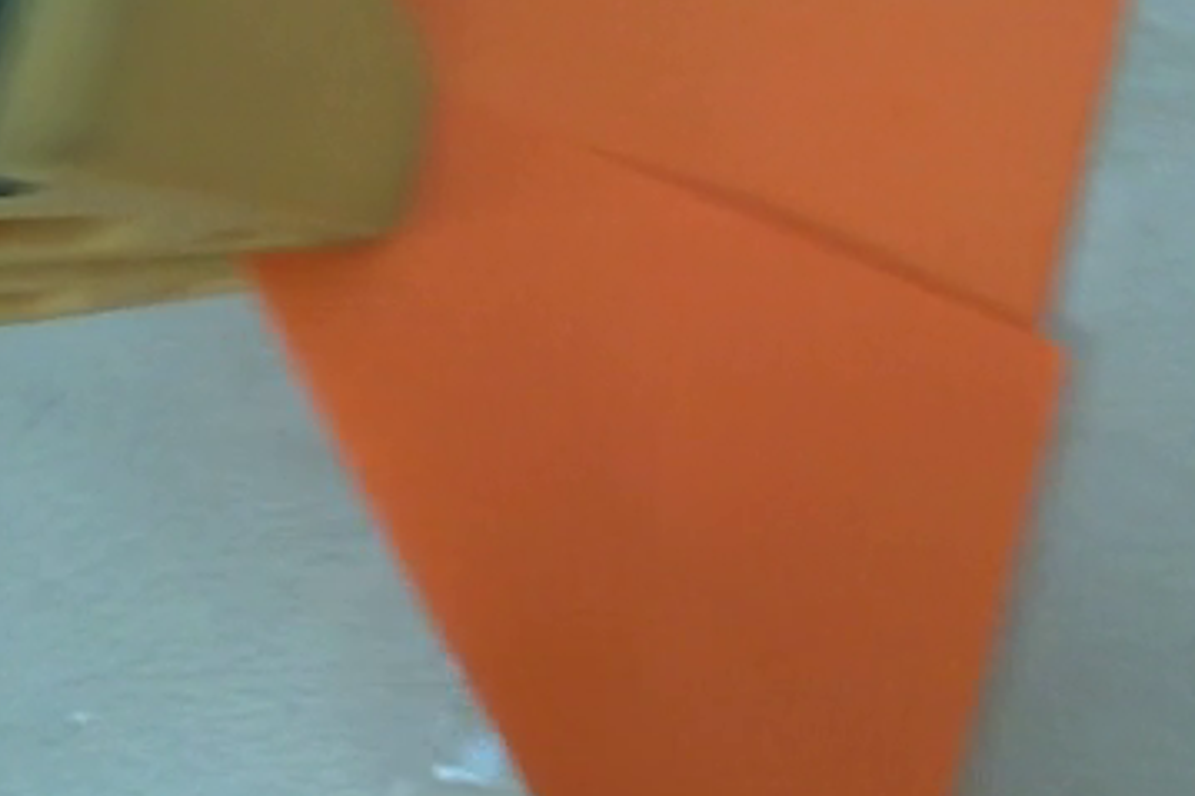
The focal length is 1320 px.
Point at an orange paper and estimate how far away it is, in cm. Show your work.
Location: (694, 467)
Edge pixels: (518, 752), (1030, 481)
Size in the image = sqrt((1030 - 518)^2 + (752 - 481)^2) = 579 px
Actual size: about 6.1 cm
Distance from the camera = focal length * actual size / size in the image = 1320 * 6.1 / 579 = 13.9 cm
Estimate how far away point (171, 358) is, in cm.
15.9
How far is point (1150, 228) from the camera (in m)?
0.14
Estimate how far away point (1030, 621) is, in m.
0.14
